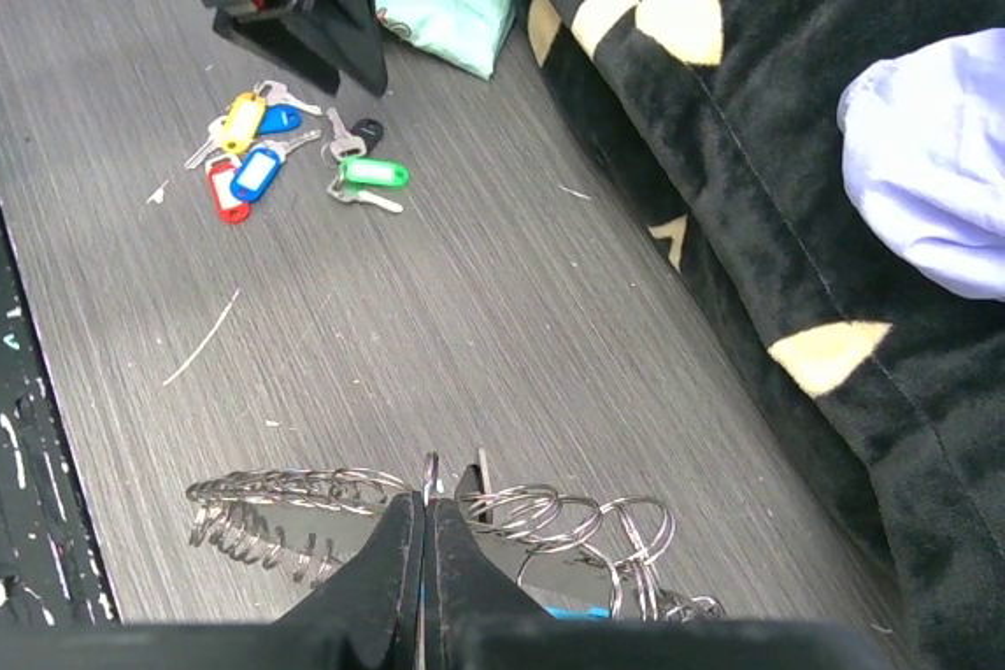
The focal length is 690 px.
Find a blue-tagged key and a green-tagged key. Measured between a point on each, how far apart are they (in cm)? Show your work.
Blue-tagged key: pixel (281, 118), depth ~ 50.0 cm
Green-tagged key: pixel (360, 171), depth ~ 48.4 cm
Offset in the image plane ~ 7.5 cm
Depth offset = 50.0 - 48.4 = 1.6 cm
Total distance = sqrt(offset in the image plane**2 + depth offset**2) = sqrt(7.5**2 + 1.6**2) = 7.7 cm
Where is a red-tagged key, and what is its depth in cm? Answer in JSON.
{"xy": [230, 209], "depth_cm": 47.1}
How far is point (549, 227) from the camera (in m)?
0.486
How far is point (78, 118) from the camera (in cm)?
49.4
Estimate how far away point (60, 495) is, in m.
0.397
